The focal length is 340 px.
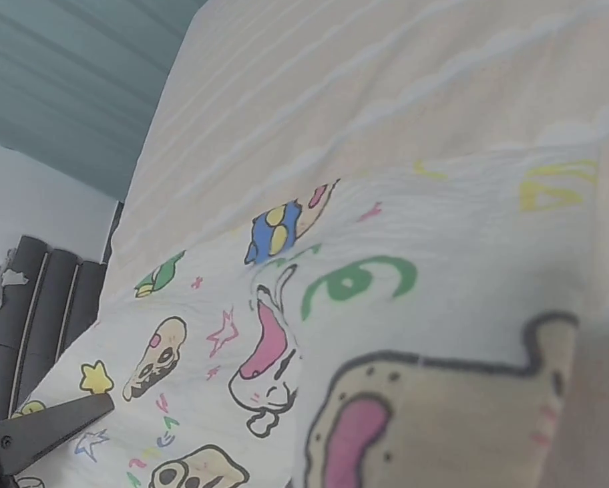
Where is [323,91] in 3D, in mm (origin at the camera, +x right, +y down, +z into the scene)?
(13, -117, 258)

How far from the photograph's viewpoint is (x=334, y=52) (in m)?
0.28

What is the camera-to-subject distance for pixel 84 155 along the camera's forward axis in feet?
5.92

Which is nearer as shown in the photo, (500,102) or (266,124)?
(500,102)

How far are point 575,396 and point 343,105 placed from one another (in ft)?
0.71

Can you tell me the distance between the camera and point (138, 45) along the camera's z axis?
1390 millimetres

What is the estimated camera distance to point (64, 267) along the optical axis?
1.67m

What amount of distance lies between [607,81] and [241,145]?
27.6 cm

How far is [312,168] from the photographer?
22.5 cm

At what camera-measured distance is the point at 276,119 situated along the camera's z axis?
0.29 meters

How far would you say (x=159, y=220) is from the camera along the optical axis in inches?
15.31

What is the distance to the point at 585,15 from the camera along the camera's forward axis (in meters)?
0.13

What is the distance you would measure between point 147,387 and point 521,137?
205 mm

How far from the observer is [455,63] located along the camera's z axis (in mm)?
178

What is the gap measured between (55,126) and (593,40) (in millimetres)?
2155

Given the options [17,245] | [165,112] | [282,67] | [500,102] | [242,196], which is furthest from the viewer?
[17,245]

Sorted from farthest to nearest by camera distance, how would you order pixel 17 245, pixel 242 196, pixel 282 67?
pixel 17 245, pixel 282 67, pixel 242 196

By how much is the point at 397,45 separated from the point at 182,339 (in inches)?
9.05

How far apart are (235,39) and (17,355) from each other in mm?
1642

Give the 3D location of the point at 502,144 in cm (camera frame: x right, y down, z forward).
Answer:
(8.7, -4.7, 13.9)

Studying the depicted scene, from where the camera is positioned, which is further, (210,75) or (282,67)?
(210,75)

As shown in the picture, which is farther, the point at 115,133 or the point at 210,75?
the point at 115,133

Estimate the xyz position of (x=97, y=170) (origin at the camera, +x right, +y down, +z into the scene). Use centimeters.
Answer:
(-123.4, -45.6, 191.5)
